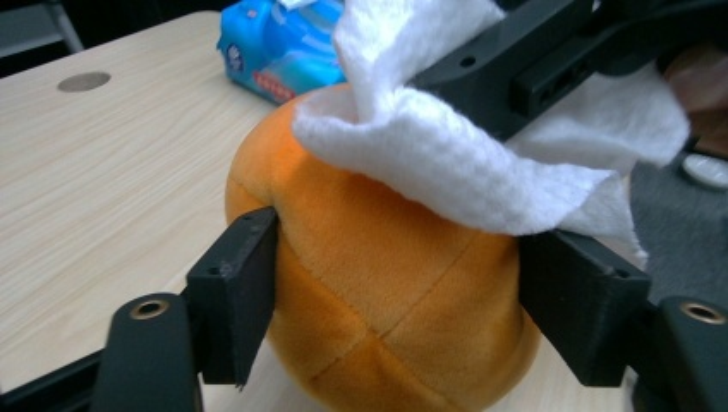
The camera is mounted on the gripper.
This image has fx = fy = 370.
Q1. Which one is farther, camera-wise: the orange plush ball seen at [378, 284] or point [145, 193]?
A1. Point [145, 193], by depth.

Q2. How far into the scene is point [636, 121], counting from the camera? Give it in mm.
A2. It's roughly 82 millimeters from the lens.

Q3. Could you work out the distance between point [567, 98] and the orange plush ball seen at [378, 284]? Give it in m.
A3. It's about 0.059 meters.

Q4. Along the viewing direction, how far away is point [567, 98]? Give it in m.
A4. 0.083 meters, roughly.

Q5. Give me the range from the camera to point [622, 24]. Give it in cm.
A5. Approximately 7.1 centimeters.

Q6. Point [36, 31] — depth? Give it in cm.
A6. It's 157.4 centimeters away.

